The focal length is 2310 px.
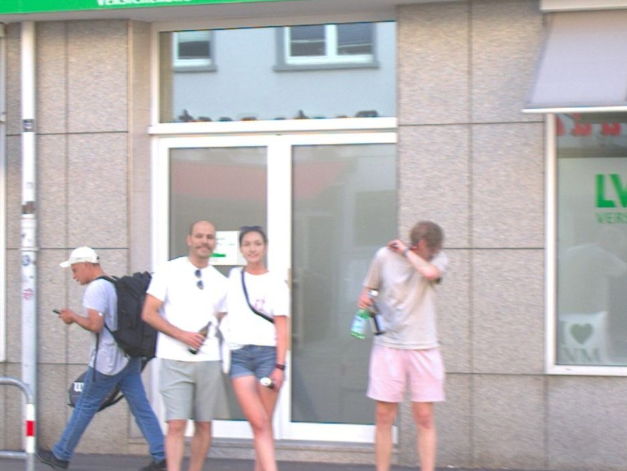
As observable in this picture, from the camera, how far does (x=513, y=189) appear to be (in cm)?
1615

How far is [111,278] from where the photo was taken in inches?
630

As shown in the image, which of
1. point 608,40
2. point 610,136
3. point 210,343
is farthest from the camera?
point 610,136

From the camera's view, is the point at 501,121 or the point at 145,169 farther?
the point at 145,169

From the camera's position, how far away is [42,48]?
1756 centimetres

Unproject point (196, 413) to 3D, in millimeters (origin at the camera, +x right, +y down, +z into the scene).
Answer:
(-738, 1112, 14550)

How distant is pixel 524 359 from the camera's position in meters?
16.1

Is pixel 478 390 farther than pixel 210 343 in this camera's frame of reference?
Yes

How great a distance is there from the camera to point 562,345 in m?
16.0

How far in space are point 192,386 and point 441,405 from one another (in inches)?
62.3

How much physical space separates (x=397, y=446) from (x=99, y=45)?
466cm

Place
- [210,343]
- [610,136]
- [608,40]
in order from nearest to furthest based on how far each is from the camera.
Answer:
1. [210,343]
2. [608,40]
3. [610,136]

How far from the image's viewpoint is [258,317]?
14.6m

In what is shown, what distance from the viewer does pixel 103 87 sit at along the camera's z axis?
57.3 feet

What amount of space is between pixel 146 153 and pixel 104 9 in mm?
1121

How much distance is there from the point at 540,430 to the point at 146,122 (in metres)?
3.80

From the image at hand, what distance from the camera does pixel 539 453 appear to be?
16037 mm

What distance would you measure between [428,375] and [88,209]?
415 cm

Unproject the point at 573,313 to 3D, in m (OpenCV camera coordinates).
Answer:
(1.79, 0.54, 16.02)

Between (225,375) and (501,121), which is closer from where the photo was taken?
(225,375)

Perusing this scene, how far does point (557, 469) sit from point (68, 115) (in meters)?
4.63

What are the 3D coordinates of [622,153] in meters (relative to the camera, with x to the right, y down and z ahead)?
(2.28, -0.61, 17.19)

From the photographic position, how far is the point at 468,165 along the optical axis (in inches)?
640
